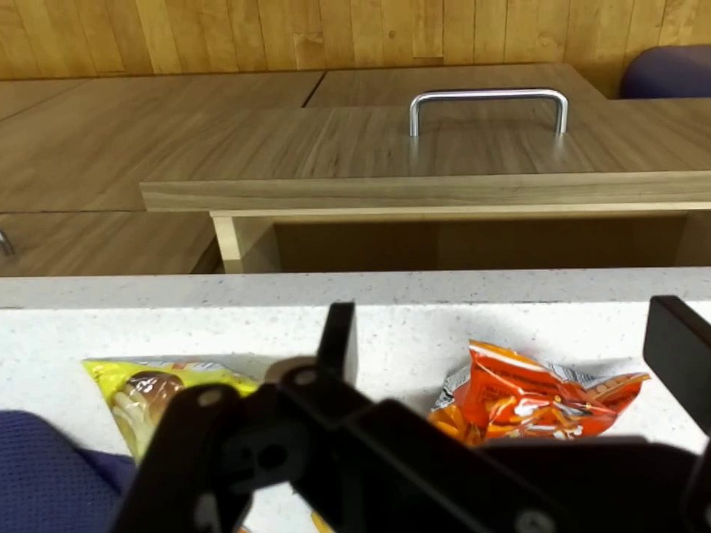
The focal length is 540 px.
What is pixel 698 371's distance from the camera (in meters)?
0.125

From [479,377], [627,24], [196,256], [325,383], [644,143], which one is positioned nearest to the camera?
[325,383]

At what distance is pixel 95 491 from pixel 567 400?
0.316 meters

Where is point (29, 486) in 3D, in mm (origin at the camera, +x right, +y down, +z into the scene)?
(-204, 139, 361)

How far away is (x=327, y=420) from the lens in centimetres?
9.8

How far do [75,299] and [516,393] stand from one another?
0.868ft

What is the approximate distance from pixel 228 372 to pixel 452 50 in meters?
0.876

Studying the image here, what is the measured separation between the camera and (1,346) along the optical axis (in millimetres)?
353

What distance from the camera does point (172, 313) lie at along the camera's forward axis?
32.7 centimetres

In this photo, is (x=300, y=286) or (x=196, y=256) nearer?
(x=300, y=286)

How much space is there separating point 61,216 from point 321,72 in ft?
1.961

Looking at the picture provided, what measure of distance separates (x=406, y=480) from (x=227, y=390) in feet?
0.153

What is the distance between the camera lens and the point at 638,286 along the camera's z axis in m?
0.303

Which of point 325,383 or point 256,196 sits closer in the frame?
point 325,383

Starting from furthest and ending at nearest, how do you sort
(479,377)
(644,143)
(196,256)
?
1. (196,256)
2. (644,143)
3. (479,377)

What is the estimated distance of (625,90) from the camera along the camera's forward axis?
3.214 feet

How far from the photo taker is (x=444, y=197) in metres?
0.320

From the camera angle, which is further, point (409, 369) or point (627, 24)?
point (627, 24)

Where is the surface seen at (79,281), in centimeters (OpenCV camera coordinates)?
(-17.4, 1.0, 36.0)

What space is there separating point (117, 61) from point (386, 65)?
0.530 meters

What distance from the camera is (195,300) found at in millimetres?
330

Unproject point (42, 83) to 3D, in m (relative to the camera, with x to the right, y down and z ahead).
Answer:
(-0.567, -0.334, 1.033)

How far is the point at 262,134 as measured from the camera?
0.399 m
